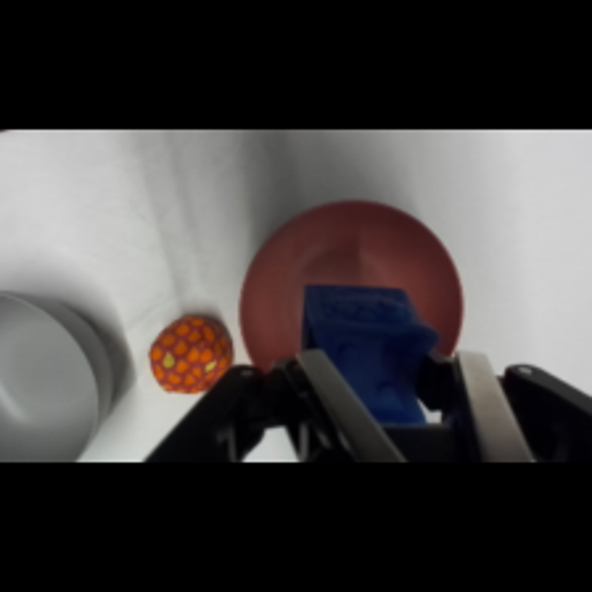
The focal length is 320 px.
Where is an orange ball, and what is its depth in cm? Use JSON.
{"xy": [191, 352], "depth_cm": 25.9}
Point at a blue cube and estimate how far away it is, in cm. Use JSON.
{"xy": [366, 352], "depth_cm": 13.3}
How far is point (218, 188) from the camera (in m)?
0.292
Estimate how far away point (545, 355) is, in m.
0.316
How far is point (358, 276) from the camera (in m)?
0.299
